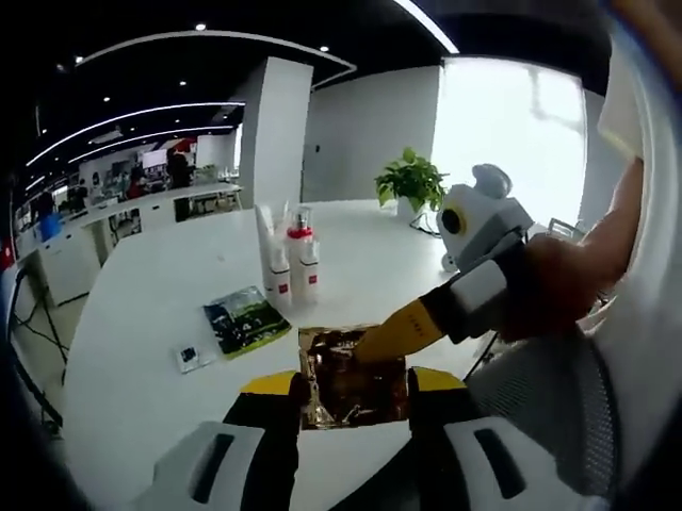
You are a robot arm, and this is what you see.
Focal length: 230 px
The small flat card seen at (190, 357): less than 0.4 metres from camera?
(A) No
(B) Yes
(B) Yes
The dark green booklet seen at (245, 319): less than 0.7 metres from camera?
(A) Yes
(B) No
(A) Yes
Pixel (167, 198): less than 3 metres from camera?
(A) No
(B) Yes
(B) Yes
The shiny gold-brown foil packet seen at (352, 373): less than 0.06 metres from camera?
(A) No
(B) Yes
(A) No
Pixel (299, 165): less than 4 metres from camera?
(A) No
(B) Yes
(B) Yes
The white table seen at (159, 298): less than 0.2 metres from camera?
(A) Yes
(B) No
(B) No
